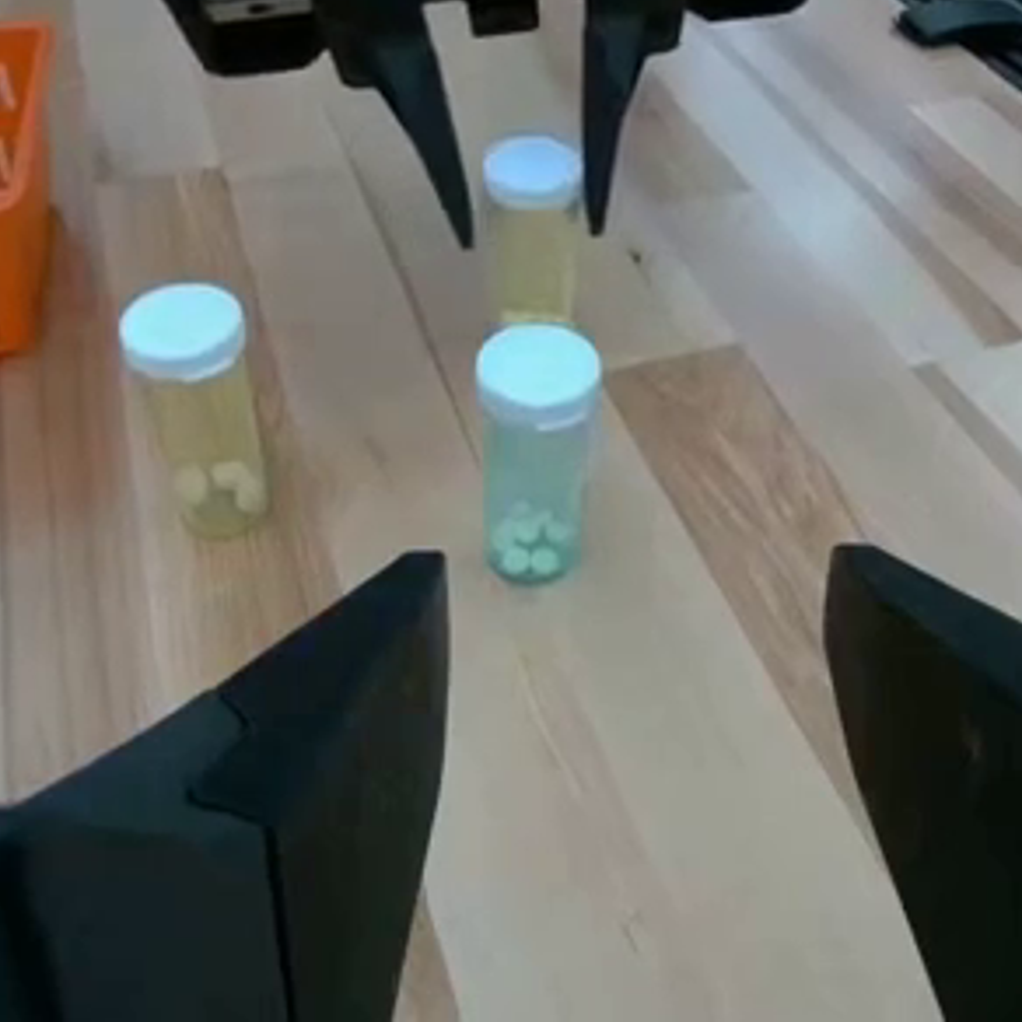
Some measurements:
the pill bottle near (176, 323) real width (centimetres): 2
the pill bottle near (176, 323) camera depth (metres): 0.25
